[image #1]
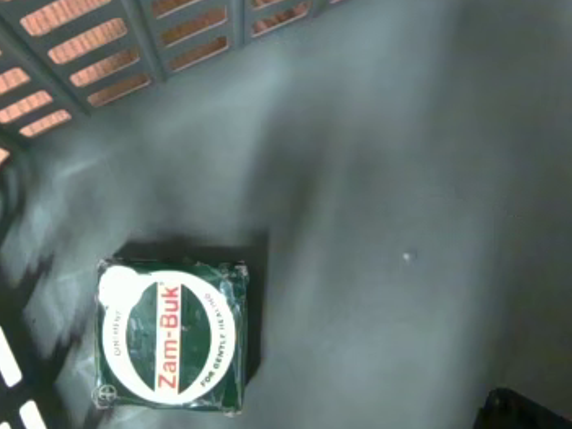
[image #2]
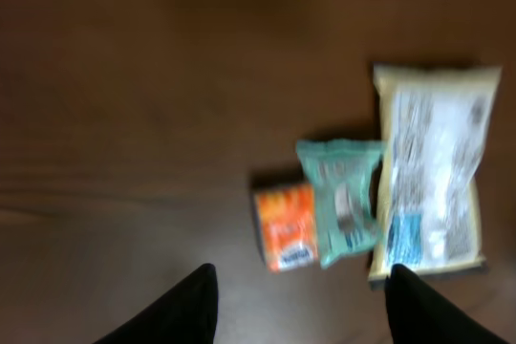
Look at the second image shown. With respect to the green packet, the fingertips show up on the left side of the frame.
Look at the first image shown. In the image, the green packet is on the left.
